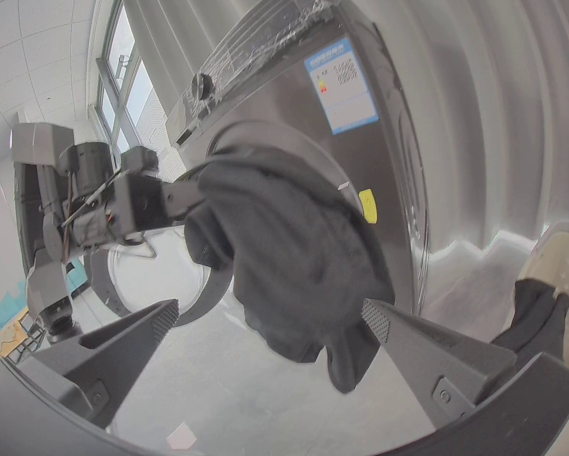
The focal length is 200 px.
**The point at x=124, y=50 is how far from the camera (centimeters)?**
118.8 cm

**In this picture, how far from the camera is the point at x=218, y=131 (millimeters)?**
388 mm

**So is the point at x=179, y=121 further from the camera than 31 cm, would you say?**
Yes

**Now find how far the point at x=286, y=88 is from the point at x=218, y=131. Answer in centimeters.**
20.8 cm

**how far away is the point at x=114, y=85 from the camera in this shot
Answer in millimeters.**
1647 mm

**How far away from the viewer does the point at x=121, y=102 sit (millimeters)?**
1759 mm

